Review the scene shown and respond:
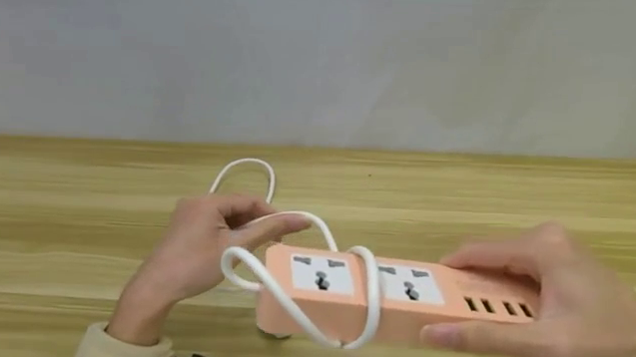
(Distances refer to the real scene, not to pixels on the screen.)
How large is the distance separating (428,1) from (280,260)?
0.487m

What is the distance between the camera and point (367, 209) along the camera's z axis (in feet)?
2.145

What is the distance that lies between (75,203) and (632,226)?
68.8cm

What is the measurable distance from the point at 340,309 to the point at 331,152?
517 millimetres

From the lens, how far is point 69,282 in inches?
21.55

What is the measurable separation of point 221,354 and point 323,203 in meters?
0.258

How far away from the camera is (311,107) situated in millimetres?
729

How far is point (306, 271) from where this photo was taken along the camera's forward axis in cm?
27.8

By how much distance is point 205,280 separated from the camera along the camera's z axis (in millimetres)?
350

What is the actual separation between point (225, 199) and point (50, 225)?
35.1 cm

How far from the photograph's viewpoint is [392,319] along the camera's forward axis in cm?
26.6

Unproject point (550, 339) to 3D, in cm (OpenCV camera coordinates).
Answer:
(11.4, 8.9, 26.1)

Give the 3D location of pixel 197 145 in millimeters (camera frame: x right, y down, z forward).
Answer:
(-183, -55, 759)

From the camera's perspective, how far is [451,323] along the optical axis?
0.266 m

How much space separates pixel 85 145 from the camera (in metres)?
0.732

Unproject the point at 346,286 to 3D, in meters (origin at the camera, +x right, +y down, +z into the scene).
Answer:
(0.015, 0.064, 0.273)

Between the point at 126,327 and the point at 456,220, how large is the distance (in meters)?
0.420

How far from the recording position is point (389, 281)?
284 mm
